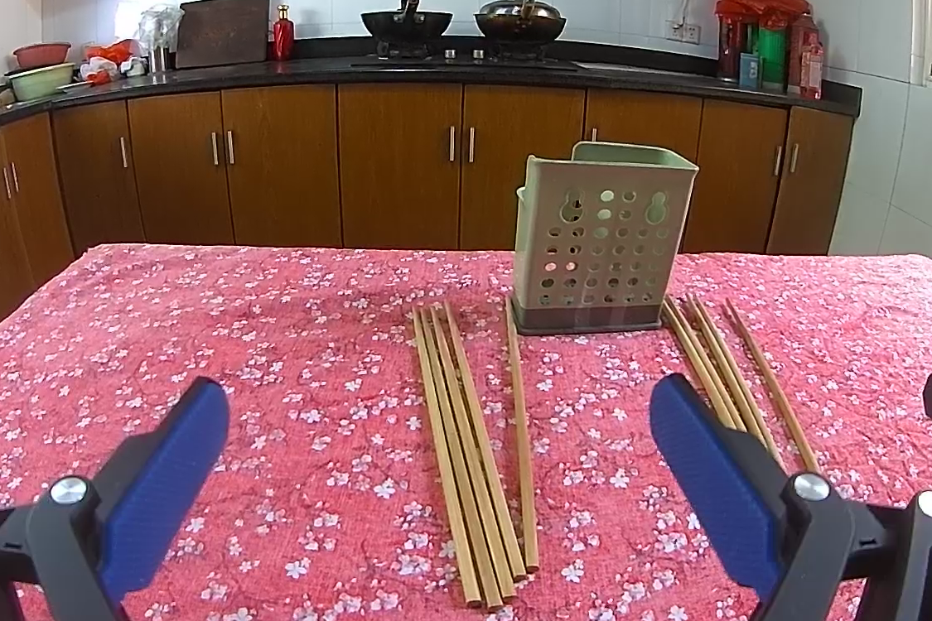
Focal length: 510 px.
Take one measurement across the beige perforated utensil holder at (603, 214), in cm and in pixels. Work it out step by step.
True span ~ 15.4 cm
Edge pixels: (599, 330), (609, 143)
Span in the image = sqrt((609 - 599)**2 + (330 - 143)**2) = 187 px
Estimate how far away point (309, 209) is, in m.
1.584
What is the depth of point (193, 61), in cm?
183.3
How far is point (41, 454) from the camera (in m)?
0.224
